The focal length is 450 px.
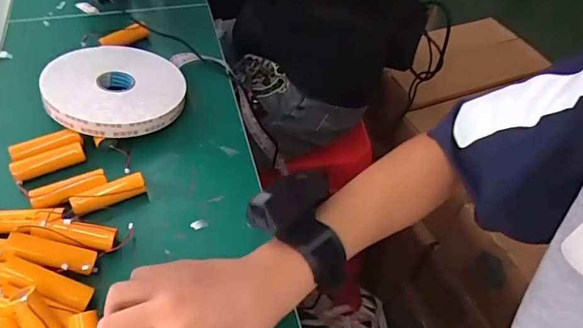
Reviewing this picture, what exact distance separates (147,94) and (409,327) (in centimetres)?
83.8

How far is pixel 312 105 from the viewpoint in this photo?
66.7 cm

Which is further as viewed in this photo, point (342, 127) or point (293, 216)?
point (342, 127)

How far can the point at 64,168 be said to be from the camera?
468mm

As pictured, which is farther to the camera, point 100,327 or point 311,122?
point 311,122

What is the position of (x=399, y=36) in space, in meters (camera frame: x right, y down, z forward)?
(0.169, -0.201, 0.707)

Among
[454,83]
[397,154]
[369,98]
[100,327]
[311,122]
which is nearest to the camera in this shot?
[100,327]

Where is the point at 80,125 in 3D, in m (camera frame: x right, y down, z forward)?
(-0.222, -0.041, 0.462)

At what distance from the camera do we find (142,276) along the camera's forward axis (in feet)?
1.08

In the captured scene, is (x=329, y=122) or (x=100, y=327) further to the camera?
(x=329, y=122)

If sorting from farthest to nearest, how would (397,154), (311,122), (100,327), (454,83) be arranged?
(454,83)
(311,122)
(397,154)
(100,327)

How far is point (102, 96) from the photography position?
0.49 meters

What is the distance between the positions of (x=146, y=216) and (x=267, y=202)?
16.9 cm

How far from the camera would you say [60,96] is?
18.46 inches

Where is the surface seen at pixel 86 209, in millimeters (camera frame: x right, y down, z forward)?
(-199, 44, 425)

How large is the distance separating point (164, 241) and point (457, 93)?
2.486 ft

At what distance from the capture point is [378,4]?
674 millimetres

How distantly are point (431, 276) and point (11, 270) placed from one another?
0.78 metres

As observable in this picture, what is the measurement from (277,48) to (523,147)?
0.42 meters

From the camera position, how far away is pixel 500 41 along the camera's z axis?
1062 millimetres

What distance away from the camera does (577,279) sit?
0.33 meters

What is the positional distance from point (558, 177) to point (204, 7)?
1.889ft

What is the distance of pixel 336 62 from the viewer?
0.71m
